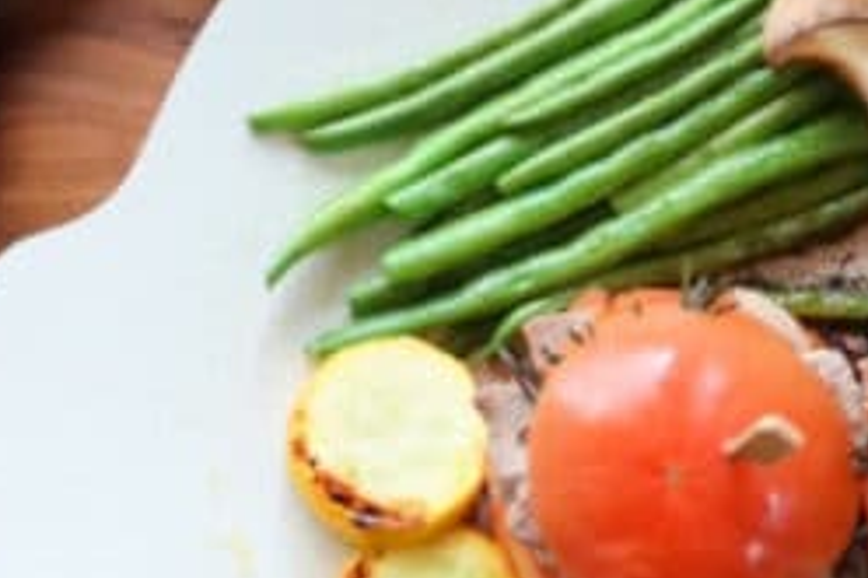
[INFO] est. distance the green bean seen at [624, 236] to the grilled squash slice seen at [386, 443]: 6.8 centimeters.
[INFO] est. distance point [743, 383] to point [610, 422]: 2.8 centimeters.
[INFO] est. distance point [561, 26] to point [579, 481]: 11.4 centimeters.
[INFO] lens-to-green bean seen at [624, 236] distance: 82.3 centimeters.
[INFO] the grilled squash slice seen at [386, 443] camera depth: 81.4 centimeters.
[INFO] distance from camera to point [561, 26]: 82.8 centimeters.
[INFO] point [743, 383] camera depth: 76.9 centimeters.
